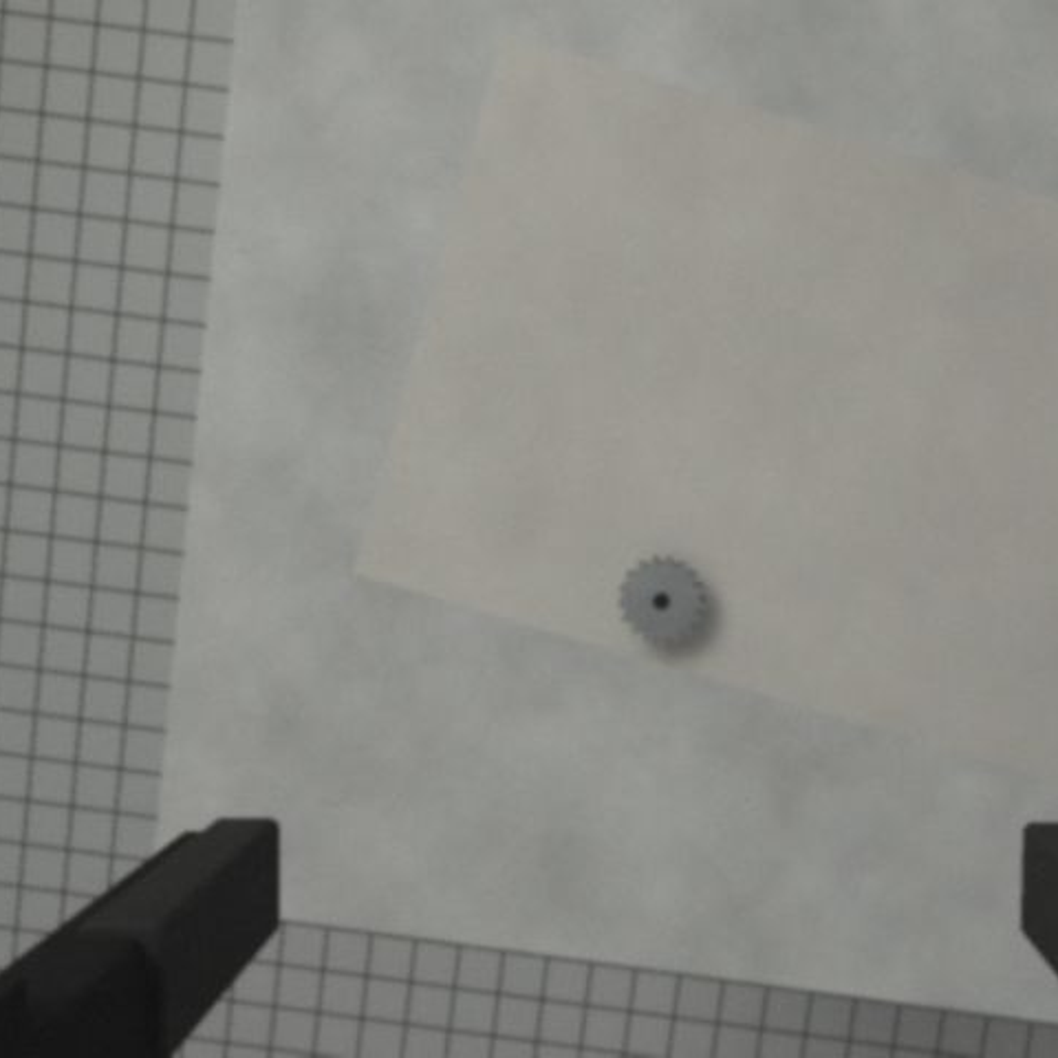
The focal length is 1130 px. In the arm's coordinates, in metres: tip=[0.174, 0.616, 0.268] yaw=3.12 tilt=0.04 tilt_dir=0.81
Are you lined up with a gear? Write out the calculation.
Gear: at (655, 613)
Where the gripper would land: (675, 592)
Error right in the picture ≈ -0.008 m
Error up in the picture ≈ -0.009 m
Picture right, in the arm's axes = (cos(yaw), sin(yaw)) = (cos(3.12), sin(3.12)) = (-1.000, 0.022)
Picture up, in the arm's axes = (-sin(yaw), cos(yaw)) = (-0.022, -1.000)
Move = error right · picture right + error up · picture up = -0.008 · (-1.000, 0.022) + (-0.009) · (-0.022, -1.000) = (0.008, 0.009) m
New position = tip + move = (0.174, 0.616) + (0.008, 0.009) = (0.182, 0.625) m
Length of the move = √(0.008² + 0.009²) = 0.012 m
Lined up (within 0.02 m)? 0.012 < 0.02, so yes
